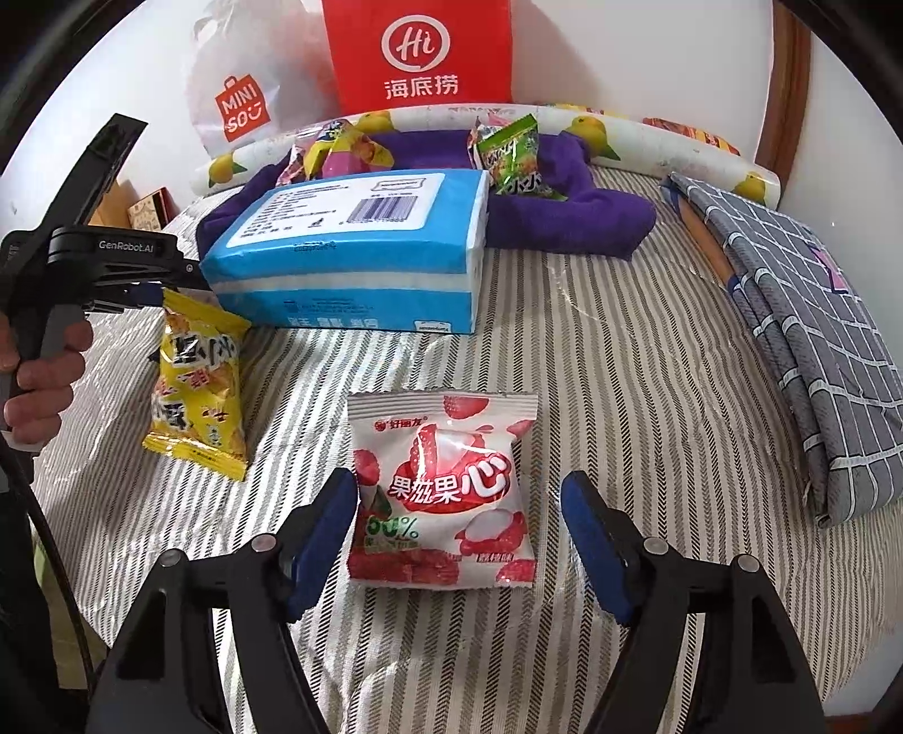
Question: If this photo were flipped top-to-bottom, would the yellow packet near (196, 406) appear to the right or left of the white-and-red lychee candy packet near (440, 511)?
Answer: Left.

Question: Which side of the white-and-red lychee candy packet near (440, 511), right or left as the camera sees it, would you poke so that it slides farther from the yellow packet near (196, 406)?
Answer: Left.

